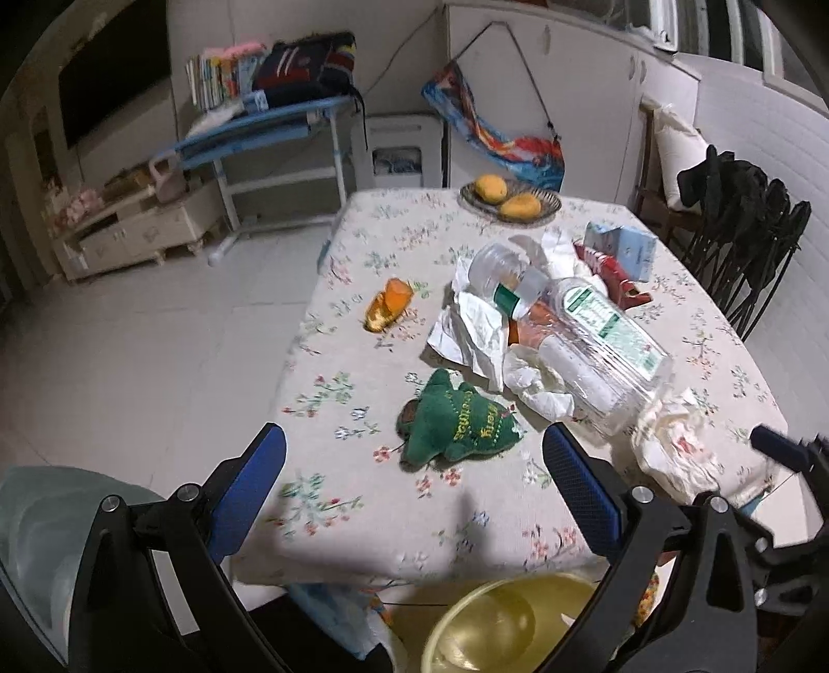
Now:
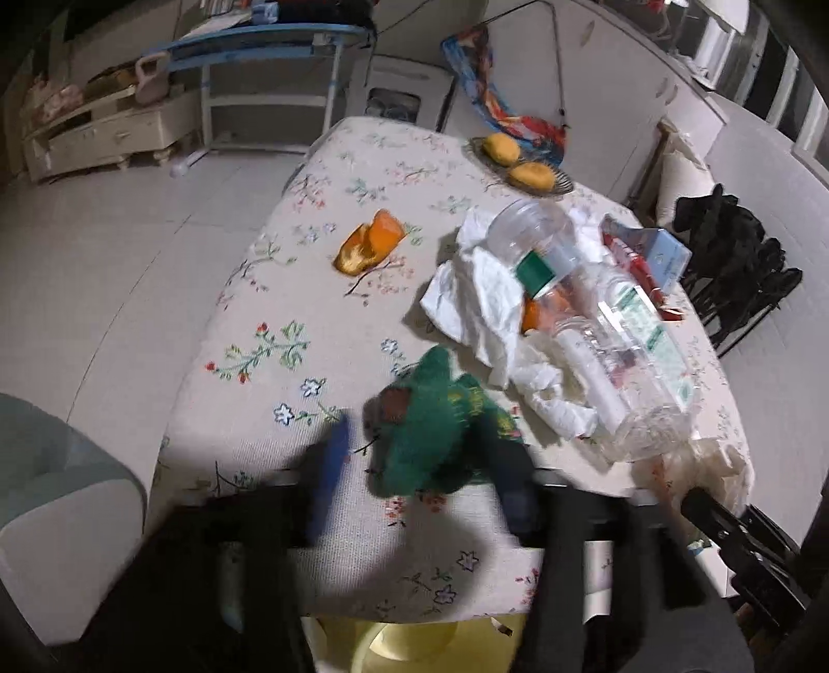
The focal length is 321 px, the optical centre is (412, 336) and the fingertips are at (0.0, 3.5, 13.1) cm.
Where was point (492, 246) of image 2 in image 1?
[476, 286]
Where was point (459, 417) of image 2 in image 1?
[455, 410]
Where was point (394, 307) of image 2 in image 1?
[412, 349]
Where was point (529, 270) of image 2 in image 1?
[503, 298]
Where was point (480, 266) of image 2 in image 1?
[464, 305]
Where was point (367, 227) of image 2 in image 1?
[383, 294]
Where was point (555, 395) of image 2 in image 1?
[539, 389]
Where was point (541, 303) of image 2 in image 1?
[520, 321]
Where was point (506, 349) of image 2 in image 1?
[492, 361]
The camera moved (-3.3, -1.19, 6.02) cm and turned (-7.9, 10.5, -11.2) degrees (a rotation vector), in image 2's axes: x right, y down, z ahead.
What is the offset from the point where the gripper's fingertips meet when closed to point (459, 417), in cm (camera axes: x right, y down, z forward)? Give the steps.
Match in image 1: (455, 410)
Lens distortion: small
Corrected for the turn = (455, 410) rotated by (7.9, -10.5, 11.2) degrees = (385, 366)
Shift in x = 385 − 459 = -74 px
Pixels from centre = 385 − 412 = -27 px
Depth = (focal length × move right − pixels from centre × move ahead) / shift = (321 × (-3.3) − (-27) × 6.02) / (-74) = (-1059.3 − (-162.54)) / (-74) = -896.76 / (-74) = 12.1 cm
Right of the camera = (x − centre x) × depth / focal length = (459 − 412) × 12.1 / 321 = 1.8 cm
Down from the camera = (y − centre y) × depth / focal length = (417 − 336) × 12.1 / 321 = 3.1 cm
Offset = (right, down, depth) − fingertips = (1.8, 3.1, 12.1) − (0.0, 3.5, 13.1) = (1.8, -0.4, -1.0) cm
Would the fingertips close on that exact spot? yes
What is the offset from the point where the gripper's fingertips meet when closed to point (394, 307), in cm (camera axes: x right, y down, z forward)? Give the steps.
Match in image 1: (412, 349)
Lens distortion: small
Corrected for the turn = (412, 349) rotated by (7.9, -10.5, 11.2) degrees = (354, 299)
Shift in x = 354 − 394 = -40 px
Pixels from centre = 354 − 412 = -58 px
Depth = (focal length × move right − pixels from centre × move ahead) / shift = (321 × (-3.3) − (-58) × 6.02) / (-40) = (-1059.3 − (-349.16)) / (-40) = -710.14 / (-40) = 17.8 cm
Right of the camera = (x − centre x) × depth / focal length = (394 − 412) × 17.8 / 321 = -1.0 cm
Down from the camera = (y − centre y) × depth / focal length = (307 − 336) × 17.8 / 321 = -1.6 cm
Offset = (right, down, depth) − fingertips = (-1.0, -1.6, 17.8) − (0.0, 3.5, 13.1) = (-1.0, -5.1, 4.7) cm
Would the fingertips close on that exact spot? no
